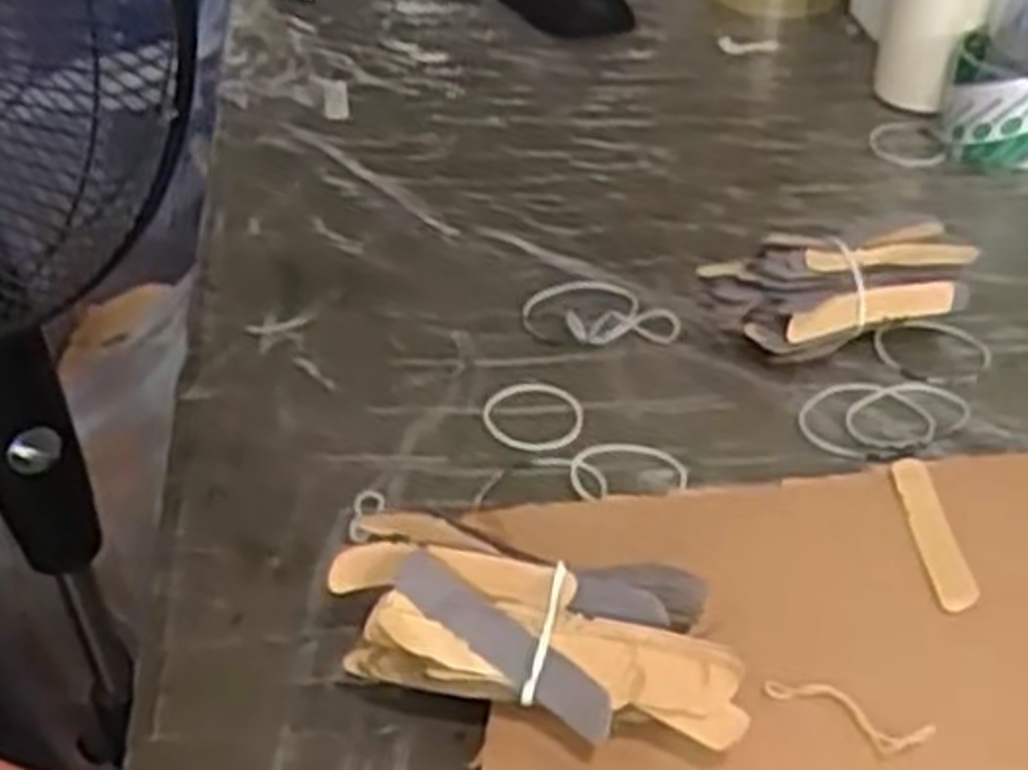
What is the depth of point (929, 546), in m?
0.536
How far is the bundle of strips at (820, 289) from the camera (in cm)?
65.3
